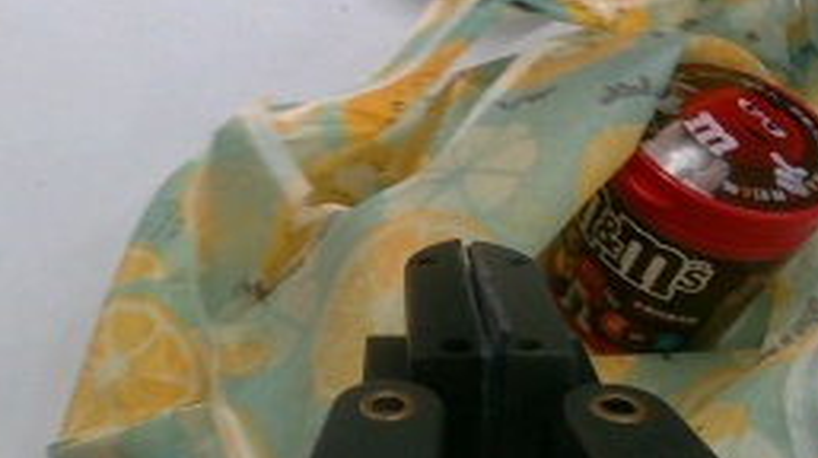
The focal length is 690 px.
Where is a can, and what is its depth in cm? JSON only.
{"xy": [695, 208], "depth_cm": 17.3}
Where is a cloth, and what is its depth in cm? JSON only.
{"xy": [221, 256], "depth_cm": 19.6}
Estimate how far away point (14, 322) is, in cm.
21.1
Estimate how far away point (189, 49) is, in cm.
29.8
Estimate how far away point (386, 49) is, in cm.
31.5
